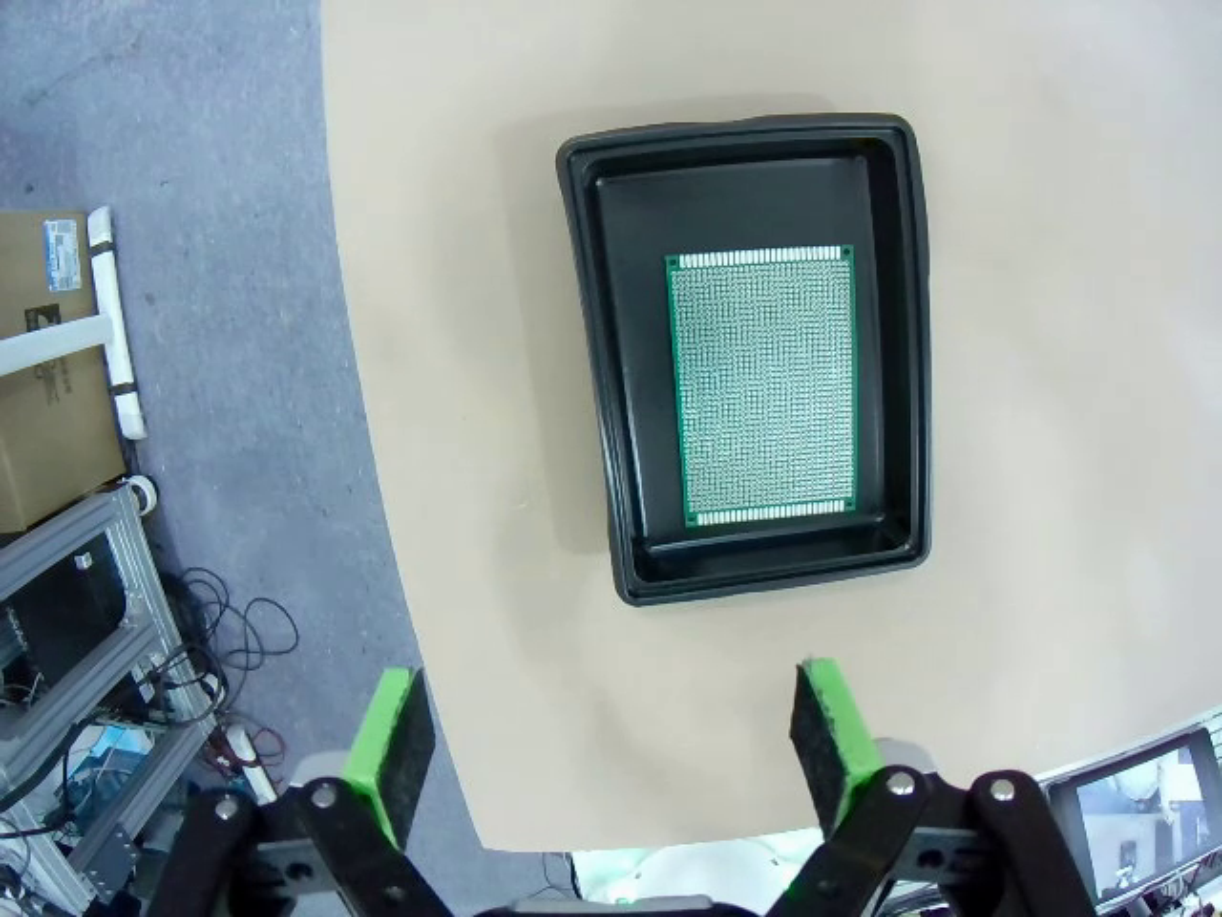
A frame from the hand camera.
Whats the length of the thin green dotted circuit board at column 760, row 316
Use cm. 11.9
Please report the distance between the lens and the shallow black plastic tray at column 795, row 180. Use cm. 25.9
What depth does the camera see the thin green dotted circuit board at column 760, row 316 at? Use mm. 279
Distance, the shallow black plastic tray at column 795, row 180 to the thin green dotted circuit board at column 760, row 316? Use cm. 5.9
